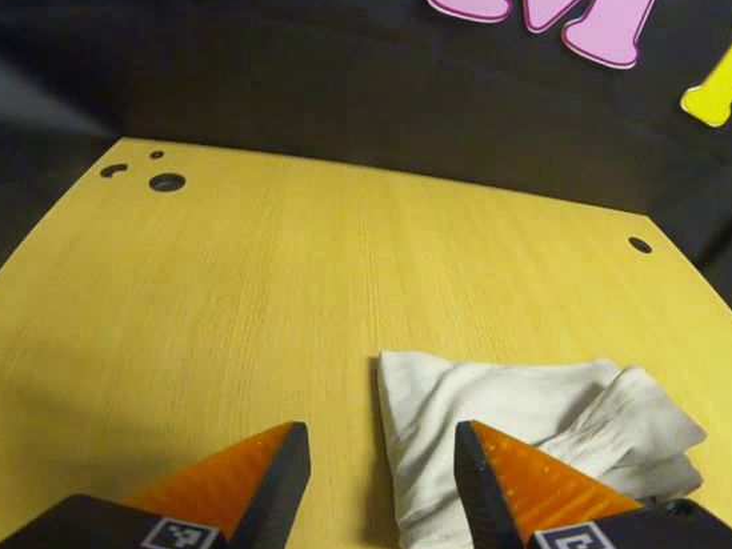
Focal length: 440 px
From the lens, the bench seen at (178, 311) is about 0.414 m away.
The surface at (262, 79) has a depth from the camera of 0.525 m.
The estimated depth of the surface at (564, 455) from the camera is 0.265 m.
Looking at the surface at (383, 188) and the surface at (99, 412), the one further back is the surface at (383, 188).
